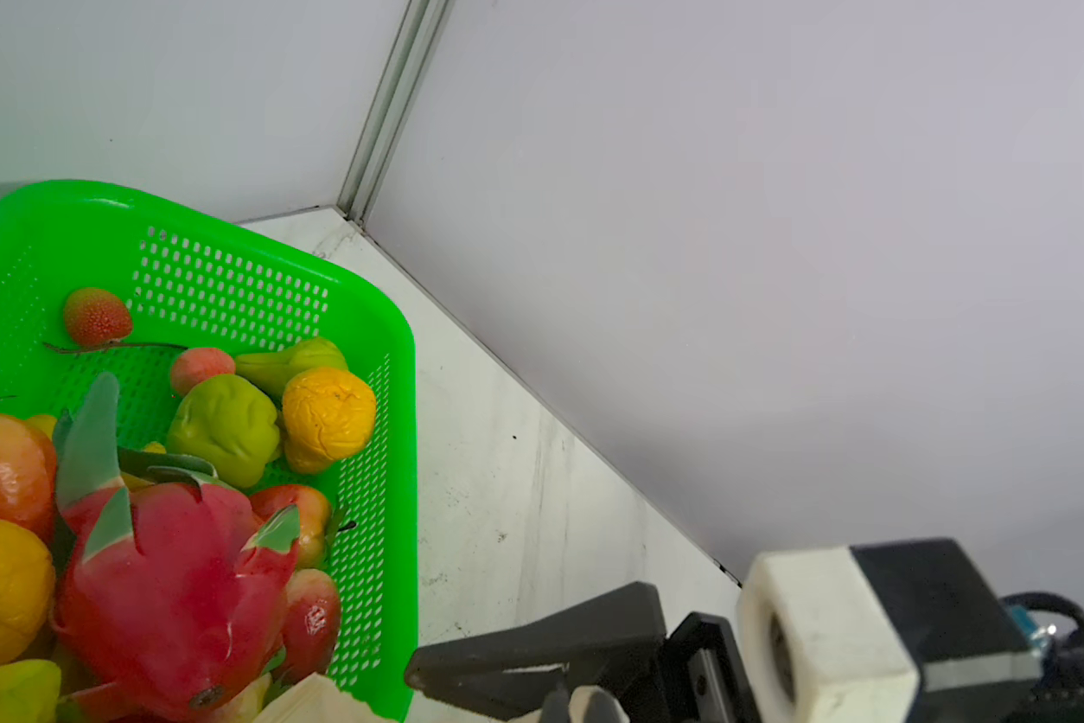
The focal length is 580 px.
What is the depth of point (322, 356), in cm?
46.9
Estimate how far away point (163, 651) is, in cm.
24.5
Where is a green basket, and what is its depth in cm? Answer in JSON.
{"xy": [213, 284], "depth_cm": 46.4}
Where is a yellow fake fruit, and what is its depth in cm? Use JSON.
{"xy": [329, 406], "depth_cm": 41.6}
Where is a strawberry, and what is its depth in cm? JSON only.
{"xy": [92, 312], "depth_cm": 41.5}
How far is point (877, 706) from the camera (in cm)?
10.2
